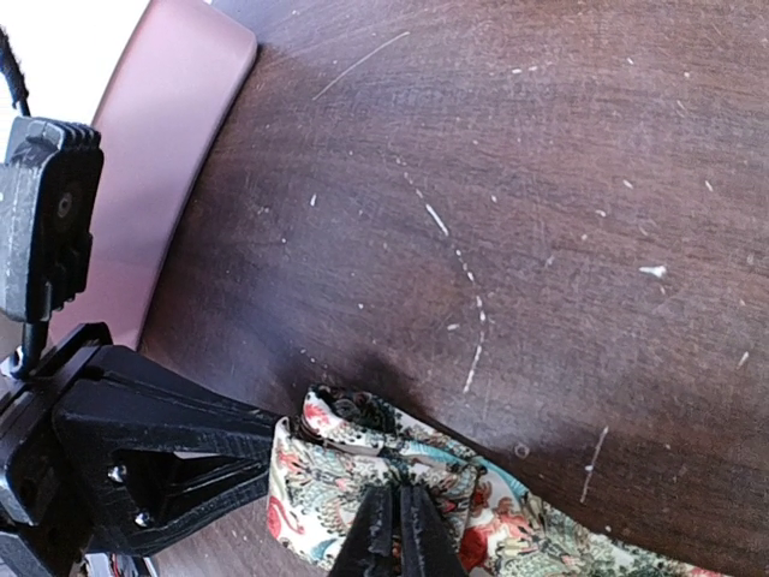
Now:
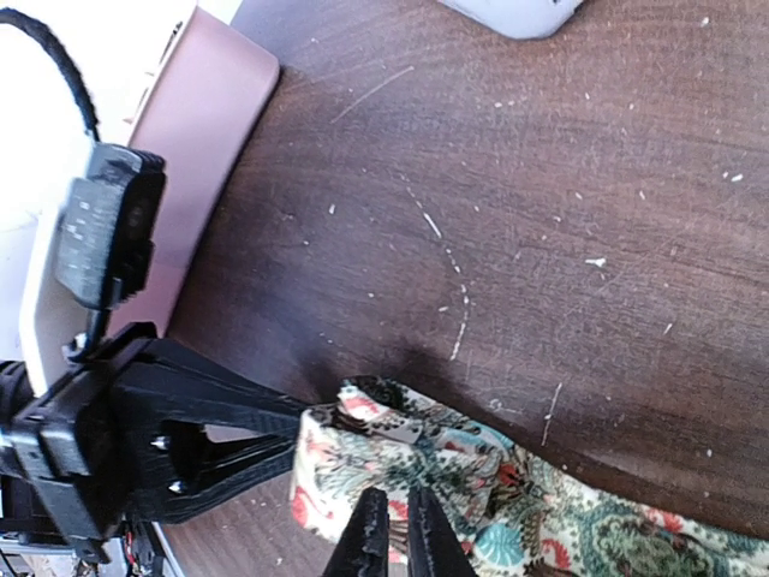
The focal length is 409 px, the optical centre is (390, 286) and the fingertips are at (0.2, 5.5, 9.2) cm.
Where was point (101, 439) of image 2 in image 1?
[45, 478]
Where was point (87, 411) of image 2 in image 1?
[23, 450]
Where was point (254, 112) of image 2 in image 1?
[228, 94]
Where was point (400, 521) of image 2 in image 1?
out of view
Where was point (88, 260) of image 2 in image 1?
[8, 264]
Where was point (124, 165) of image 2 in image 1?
[44, 141]
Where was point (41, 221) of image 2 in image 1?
out of view
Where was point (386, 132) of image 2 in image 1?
[377, 108]
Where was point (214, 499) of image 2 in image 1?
[185, 529]
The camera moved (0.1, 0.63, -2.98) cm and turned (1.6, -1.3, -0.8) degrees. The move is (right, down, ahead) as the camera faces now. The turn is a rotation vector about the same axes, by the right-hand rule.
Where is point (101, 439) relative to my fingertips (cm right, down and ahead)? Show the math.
Match in image 1: (45, 478)
Lens distortion: too large to triangulate
Depth ≈ 10.3 cm
Right of the camera ≈ -9.3 cm
Down from the camera ≈ 4.9 cm
Offset = (right, down, depth) - fingertips = (-9.3, 4.9, 10.3) - (0.2, 5.5, 9.2) = (-9.5, -0.6, 1.1) cm
Between the fingers? no
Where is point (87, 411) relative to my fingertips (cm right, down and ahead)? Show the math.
Match in image 1: (23, 450)
Lens distortion: too large to triangulate
Depth ≈ 9.8 cm
Right of the camera ≈ -9.3 cm
Down from the camera ≈ 3.9 cm
Offset = (right, down, depth) - fingertips = (-9.3, 3.9, 9.8) - (0.2, 5.5, 9.2) = (-9.5, -1.6, 0.6) cm
Between the fingers? no
